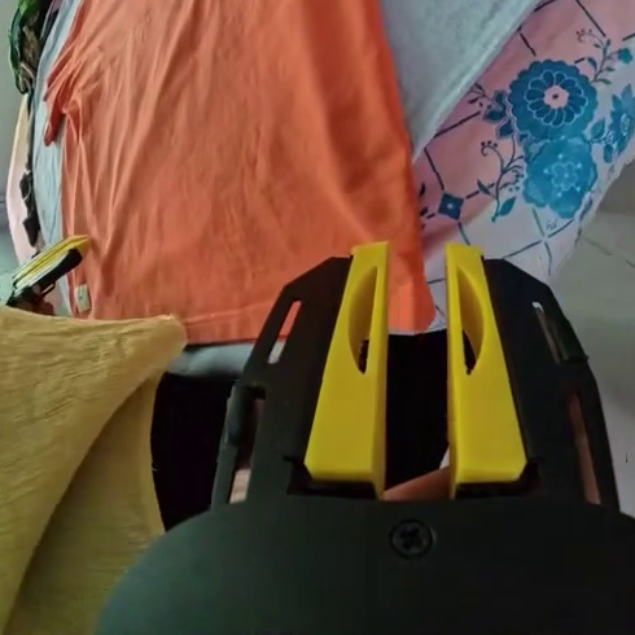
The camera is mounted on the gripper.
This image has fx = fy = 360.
Query: What is the true 3D distance from pixel (307,110) to pixel (446,99) (centimeters)? No need to be exact. Format: JSON
Result: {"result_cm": 8}
Query: What is the true 3D distance from pixel (206,360) to pixel (406,270) (centimeters)? No need to be exact. Format: JSON
Result: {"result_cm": 20}
Query: What is the true 3D distance from pixel (239,13) to pixel (496,184) (centimeters)? No need to be exact. Format: JSON
Result: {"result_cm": 23}
Query: Between pixel (307,110) and pixel (446,99), which is further from where the shot was taken? Format: JSON
Result: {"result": "pixel (307,110)"}
Query: Please tell me the depth of pixel (576,158) as seen from the camera. Give it in centimeters. No need to be exact. Format: JSON
Result: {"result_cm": 12}
Query: Depth estimate for pixel (406,270), please. Give it in centimeters. No need to be exact. Format: JSON
Result: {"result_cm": 17}
Query: Compute the depth of pixel (206,360) in camera coordinates. Give it in centimeters. No need to be exact. Format: JSON
Result: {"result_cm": 31}
